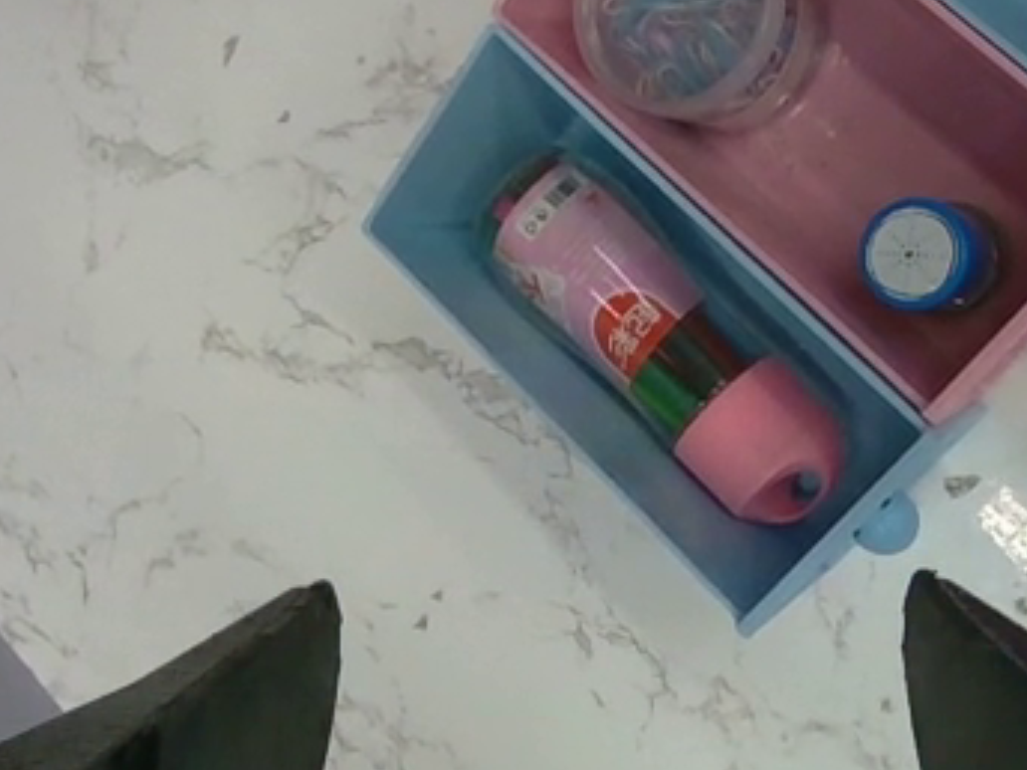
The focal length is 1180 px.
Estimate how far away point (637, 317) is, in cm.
34.3
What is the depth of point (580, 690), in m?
0.419
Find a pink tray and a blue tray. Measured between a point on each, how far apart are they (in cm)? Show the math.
Pink tray: pixel (915, 108), depth ~ 34.6 cm
Blue tray: pixel (503, 111), depth ~ 35.2 cm
Offset in the image plane ~ 12.3 cm
Depth offset = 35.2 - 34.6 = 0.6 cm
Straight-line distance = sqrt(offset in the image plane**2 + depth offset**2) = sqrt(12.3**2 + 0.6**2) = 12.3 cm
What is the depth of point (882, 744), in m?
0.376
